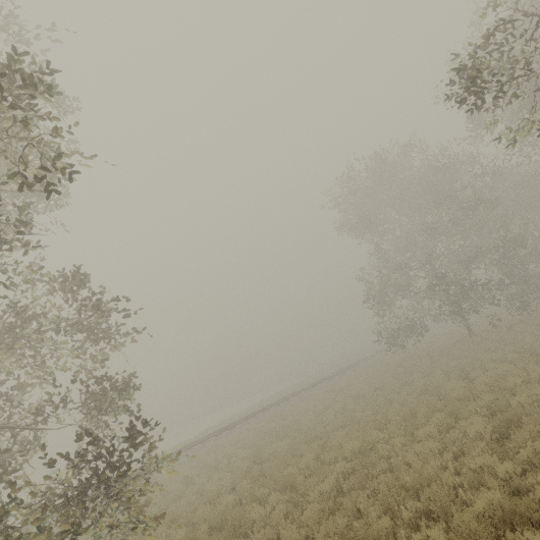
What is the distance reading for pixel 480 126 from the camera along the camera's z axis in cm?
1912

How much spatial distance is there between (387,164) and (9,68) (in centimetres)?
2506

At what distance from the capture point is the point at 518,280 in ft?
72.6

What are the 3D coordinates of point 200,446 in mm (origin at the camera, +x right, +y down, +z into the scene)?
(-4984, 12779, 23724)

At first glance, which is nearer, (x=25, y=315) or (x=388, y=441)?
(x=25, y=315)

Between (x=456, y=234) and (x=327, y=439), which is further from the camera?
(x=456, y=234)

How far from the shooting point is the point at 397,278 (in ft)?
85.2

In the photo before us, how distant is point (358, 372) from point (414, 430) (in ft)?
71.5

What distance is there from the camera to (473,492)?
6428mm

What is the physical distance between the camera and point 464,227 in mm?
21502

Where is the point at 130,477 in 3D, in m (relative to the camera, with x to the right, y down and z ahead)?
(-3.56, 5.34, 8.51)

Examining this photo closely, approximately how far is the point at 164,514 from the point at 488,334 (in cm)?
2417

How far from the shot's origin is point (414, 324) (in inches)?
971

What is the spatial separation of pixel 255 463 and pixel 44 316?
10.2 metres

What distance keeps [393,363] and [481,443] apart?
895 inches

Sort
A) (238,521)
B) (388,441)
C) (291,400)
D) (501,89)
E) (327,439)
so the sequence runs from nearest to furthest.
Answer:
1. (501,89)
2. (238,521)
3. (388,441)
4. (327,439)
5. (291,400)

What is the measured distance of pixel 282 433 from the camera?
17.4 m

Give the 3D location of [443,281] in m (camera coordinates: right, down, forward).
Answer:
(11.85, 0.80, 21.80)

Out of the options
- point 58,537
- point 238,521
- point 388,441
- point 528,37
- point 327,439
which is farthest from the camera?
point 528,37

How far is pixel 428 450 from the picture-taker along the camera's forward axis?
25.8ft

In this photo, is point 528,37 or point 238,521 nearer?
point 238,521

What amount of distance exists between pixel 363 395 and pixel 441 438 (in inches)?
391
